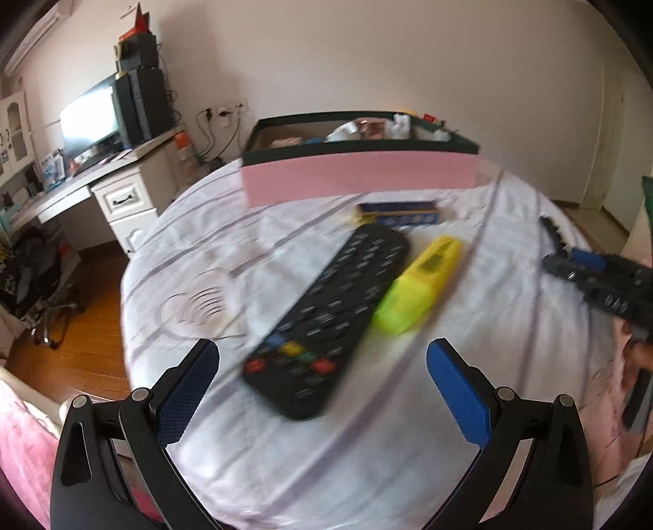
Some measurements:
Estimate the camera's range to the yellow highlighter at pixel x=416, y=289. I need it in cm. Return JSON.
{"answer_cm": 13.5}
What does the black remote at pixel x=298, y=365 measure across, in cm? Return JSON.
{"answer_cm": 4.0}
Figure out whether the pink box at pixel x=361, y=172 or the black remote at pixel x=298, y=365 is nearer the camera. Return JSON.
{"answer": "black remote"}
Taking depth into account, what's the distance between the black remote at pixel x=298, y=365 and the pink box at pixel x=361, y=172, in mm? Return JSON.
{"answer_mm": 203}
